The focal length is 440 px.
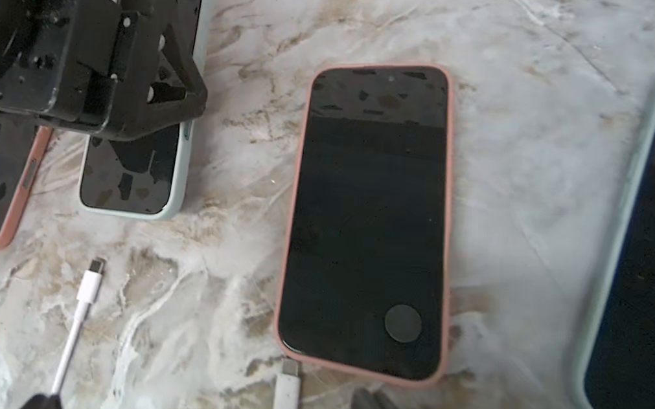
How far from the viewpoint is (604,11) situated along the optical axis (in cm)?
26.0

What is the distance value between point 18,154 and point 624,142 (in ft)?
1.114

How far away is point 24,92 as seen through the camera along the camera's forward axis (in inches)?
5.12

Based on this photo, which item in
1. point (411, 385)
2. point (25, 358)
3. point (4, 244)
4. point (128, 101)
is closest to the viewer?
point (128, 101)

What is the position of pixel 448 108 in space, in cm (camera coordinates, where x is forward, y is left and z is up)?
(23.7, -5.6, 4.6)

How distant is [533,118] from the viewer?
0.244 meters

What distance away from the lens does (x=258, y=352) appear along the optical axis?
216 mm

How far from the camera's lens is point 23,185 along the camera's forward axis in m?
0.251

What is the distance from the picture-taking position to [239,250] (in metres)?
0.233

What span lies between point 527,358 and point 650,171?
88 millimetres

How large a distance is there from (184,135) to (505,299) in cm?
16.3

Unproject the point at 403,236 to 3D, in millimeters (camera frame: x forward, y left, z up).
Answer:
(220, -32, -13)

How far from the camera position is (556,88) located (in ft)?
0.815

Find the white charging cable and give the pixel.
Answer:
[72,333]

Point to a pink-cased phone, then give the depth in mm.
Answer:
[365, 218], 224 mm

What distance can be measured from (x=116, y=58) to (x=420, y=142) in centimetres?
15.0

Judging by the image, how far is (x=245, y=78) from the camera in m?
0.270

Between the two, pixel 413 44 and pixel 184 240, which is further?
pixel 413 44

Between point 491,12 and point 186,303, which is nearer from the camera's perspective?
point 186,303
